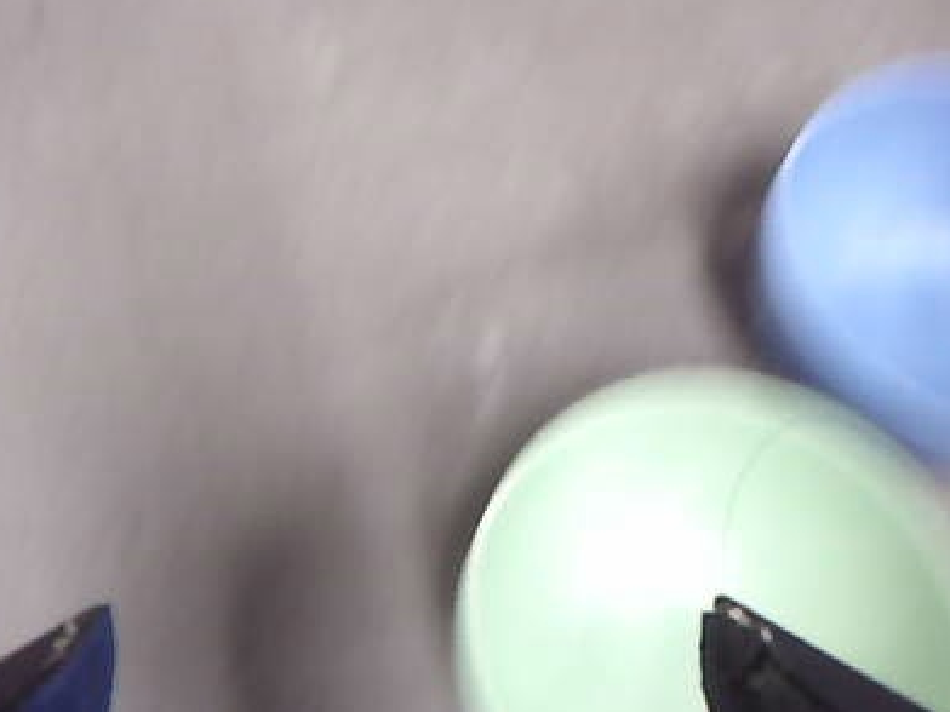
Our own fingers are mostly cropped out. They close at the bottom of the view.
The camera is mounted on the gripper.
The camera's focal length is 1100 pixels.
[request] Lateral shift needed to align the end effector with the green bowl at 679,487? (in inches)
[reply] Right: 3.6 inches.
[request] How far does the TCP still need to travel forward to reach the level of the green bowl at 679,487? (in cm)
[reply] About 23.9 centimeters.
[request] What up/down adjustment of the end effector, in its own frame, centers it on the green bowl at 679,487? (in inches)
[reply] Down: 3.3 inches.
